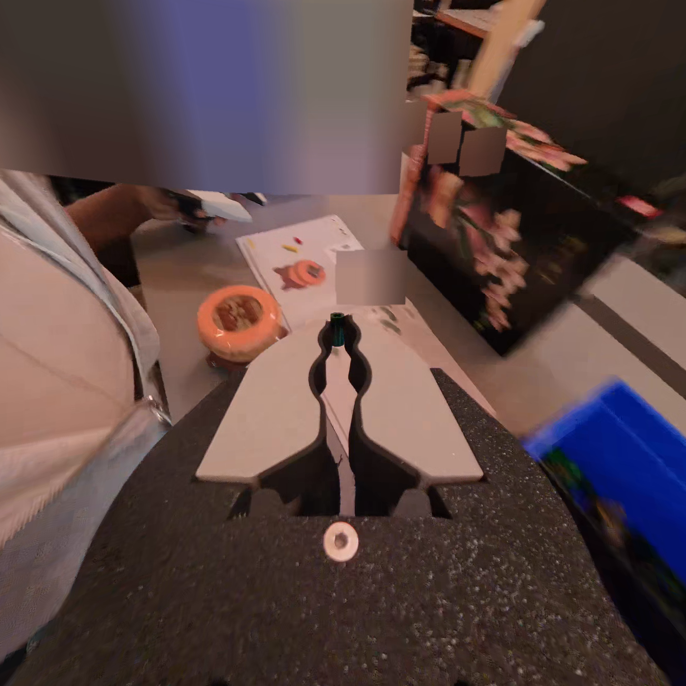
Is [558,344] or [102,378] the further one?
[558,344]

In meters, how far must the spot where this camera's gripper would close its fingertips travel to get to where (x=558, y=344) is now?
0.387

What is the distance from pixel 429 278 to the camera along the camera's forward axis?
1.423 feet

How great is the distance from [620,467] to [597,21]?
16.86 inches

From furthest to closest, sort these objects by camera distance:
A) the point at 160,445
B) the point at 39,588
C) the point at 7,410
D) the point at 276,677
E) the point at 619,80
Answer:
the point at 619,80
the point at 39,588
the point at 7,410
the point at 160,445
the point at 276,677

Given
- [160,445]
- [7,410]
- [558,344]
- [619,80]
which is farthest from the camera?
[558,344]

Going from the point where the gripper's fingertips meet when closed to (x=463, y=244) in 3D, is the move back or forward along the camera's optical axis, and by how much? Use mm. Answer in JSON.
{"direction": "forward", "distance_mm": 211}

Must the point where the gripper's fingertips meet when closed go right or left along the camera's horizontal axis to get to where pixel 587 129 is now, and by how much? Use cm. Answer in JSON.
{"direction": "right", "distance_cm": 26.2}

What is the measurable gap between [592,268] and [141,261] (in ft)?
1.707

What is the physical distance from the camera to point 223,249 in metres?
0.428

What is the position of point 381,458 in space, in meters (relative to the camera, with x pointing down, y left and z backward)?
(0.027, -0.009, -0.067)

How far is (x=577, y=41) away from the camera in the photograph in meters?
0.299

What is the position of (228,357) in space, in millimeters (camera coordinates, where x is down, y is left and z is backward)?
(14, 110, -276)

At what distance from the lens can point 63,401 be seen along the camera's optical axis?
18.9 centimetres

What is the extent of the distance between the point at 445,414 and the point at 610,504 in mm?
322

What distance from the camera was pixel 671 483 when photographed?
0.748ft

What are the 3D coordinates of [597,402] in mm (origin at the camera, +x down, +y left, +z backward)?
(46, -199, -225)

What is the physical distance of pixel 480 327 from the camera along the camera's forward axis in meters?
0.382

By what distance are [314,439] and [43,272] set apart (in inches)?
9.90

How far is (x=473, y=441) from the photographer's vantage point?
71 millimetres

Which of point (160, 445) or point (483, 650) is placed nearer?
point (483, 650)

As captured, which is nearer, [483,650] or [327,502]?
[483,650]

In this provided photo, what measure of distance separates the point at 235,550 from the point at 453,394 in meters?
0.065

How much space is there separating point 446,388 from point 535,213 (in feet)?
0.890

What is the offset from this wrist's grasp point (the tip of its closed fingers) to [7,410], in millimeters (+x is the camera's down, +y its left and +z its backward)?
(48, 184, -16)

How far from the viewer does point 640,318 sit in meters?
0.433

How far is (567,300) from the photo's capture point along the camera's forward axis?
275 millimetres
